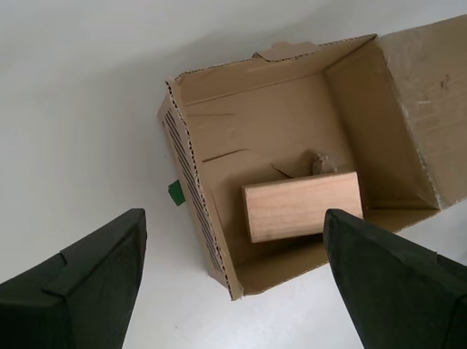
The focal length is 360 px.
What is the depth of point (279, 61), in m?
0.328
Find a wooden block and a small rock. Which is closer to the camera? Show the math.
Wooden block: pixel (302, 206), depth ≈ 38.1 cm
Small rock: pixel (321, 163), depth ≈ 42.1 cm
Comparison: 38.1 < 42.1
Closer: wooden block
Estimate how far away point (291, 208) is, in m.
0.380
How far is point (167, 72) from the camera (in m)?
0.419
